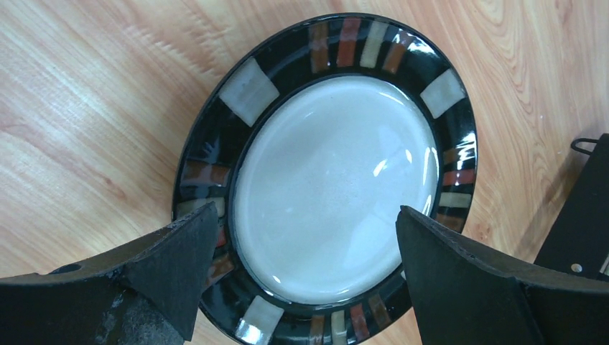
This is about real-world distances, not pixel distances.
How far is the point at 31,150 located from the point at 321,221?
0.518ft

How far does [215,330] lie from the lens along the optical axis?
0.20 metres

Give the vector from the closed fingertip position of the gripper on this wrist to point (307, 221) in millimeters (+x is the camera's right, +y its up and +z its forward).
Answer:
(-1, -13, 56)

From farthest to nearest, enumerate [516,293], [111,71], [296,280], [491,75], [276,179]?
1. [491,75]
2. [296,280]
3. [276,179]
4. [111,71]
5. [516,293]

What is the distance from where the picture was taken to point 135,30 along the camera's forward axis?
147mm

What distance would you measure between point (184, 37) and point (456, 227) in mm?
237

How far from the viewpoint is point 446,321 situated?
9.7 cm

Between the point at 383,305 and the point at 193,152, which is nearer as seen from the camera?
the point at 193,152

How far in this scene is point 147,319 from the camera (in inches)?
3.25

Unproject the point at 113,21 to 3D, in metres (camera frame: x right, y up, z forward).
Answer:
(-0.092, 0.071, 0.142)

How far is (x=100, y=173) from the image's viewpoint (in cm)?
15.4

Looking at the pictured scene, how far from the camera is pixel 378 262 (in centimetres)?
24.2

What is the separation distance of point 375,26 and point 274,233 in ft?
0.45

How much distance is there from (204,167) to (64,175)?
6.6cm

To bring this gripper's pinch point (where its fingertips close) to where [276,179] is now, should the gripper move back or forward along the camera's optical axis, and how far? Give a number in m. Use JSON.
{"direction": "forward", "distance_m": 0.038}

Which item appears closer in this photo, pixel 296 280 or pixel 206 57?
pixel 206 57

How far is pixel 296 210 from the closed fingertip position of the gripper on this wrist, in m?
0.05

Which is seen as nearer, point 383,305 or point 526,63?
point 383,305

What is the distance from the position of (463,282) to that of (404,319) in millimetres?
235

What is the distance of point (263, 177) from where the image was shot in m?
0.18

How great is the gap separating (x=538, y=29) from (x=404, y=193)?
0.670ft

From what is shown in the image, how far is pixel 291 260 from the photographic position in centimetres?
20.6

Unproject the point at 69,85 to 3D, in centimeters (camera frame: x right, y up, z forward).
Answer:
(-11.0, 4.1, 14.1)

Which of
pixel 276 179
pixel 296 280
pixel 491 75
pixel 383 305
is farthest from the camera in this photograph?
pixel 491 75

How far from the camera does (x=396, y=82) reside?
202mm

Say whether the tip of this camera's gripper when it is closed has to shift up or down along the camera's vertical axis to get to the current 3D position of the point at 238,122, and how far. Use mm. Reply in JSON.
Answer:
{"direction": "up", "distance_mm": 45}

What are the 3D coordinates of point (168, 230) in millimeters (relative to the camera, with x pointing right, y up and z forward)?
(-48, -19, 105)
